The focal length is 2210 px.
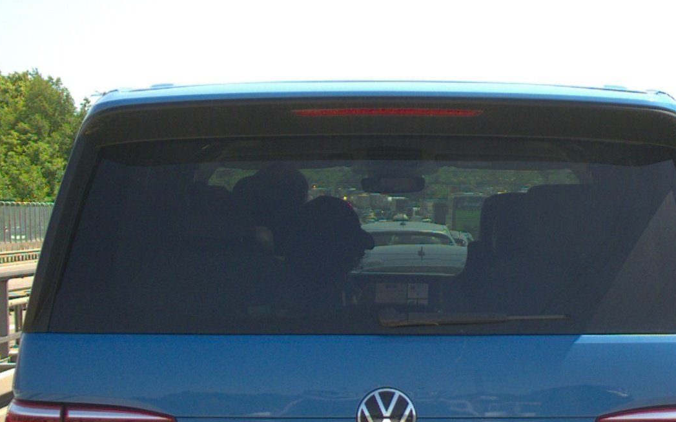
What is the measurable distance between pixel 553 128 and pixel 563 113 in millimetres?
39

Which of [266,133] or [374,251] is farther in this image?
[374,251]

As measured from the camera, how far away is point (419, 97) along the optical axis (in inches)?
213

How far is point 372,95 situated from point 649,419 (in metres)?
1.09

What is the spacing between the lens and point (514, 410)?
480cm

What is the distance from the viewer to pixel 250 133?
489 centimetres

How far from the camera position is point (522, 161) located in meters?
4.90

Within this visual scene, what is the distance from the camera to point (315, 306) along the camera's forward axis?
4830mm

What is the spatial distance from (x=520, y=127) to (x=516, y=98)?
1.97ft

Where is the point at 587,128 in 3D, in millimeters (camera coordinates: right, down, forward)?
(549, -181, 4846)

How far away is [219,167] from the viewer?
4939mm

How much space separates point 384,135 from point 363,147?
0.20 feet

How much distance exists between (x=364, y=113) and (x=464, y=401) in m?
0.66

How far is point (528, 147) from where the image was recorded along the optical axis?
492 cm

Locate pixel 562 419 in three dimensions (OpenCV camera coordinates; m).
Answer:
(0.49, 0.45, 4.80)

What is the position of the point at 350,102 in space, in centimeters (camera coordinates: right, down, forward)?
(3, -24, 488)

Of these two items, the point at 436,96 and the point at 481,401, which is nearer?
the point at 481,401

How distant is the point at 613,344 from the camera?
4822 mm

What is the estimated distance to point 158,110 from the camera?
5001 mm

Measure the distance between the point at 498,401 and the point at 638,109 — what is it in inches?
30.8
